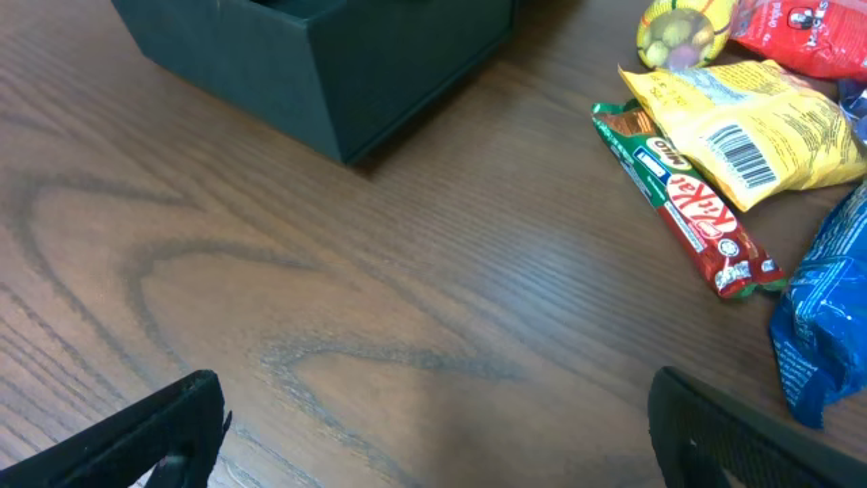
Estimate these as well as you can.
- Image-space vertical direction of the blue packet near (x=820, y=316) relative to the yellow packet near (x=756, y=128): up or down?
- Down
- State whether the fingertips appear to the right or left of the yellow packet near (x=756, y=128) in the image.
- Left
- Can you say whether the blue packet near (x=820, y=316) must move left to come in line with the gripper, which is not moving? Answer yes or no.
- Yes
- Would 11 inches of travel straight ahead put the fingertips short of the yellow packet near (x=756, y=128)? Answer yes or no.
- No
